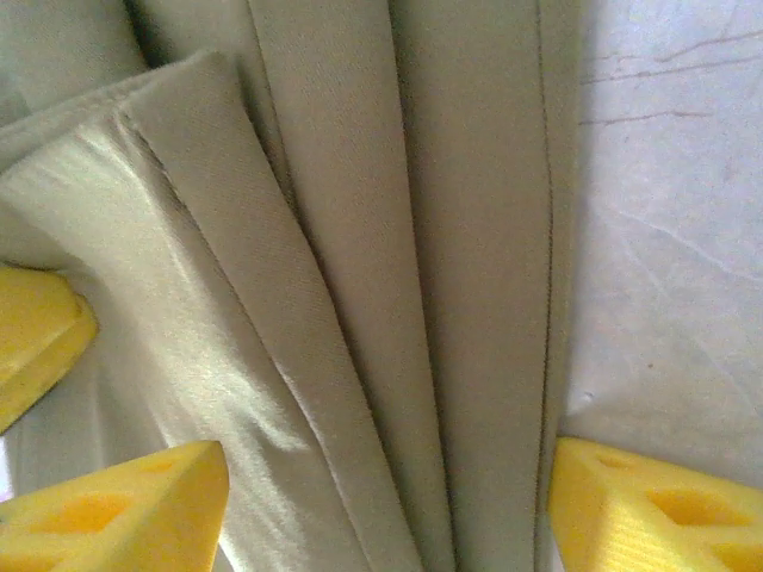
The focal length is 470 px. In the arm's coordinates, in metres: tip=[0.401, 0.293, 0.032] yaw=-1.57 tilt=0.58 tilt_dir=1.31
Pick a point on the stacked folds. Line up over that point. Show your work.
Stacked folds: pixel (477, 298)
Where the gripper would land: (383, 464)
Offset right in the image: about 0.013 m
Offset up in the image: about 0.033 m
Image right, in the arm's axes = (cos(yaw), sin(yaw)) = (cos(-1.57), sin(-1.57)) = (0.001, -1.000)
Image up, in the arm's axes = (-sin(yaw), cos(yaw)) = (1.000, 0.001)
Move = offset right * image right + offset up * image up = 0.013 * (0.001, -1.000) + 0.033 * (1.000, 0.001) = (0.033, -0.013) m
Goal = tip + move = (0.401, 0.293) + (0.033, -0.013) = (0.434, 0.280) m
Length of the move = sqrt(0.033^2 + (-0.013)^2) = 0.035 m
Lined up already (within 0.02 m)? 0.035 >= 0.02, so no
